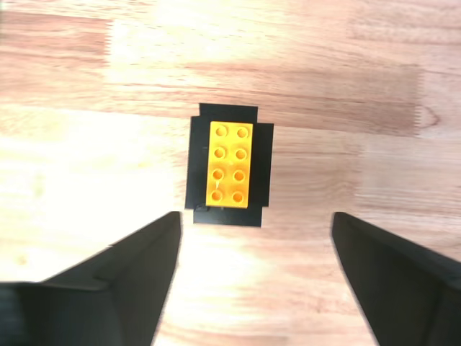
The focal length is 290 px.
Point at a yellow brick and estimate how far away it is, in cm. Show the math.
Pixel: (231, 138)
Endpoints: (226, 206), (231, 122)
Apparent size = √((231 - 226)² + (206 - 122)²) = 84 px
Physical size ≈ 6.4 cm
Depth = focal length · physical size / apparent size = 290 · 6.4 / 84 = 22.1 cm
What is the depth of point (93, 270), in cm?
6.1
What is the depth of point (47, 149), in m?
0.240
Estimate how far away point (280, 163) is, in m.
0.241
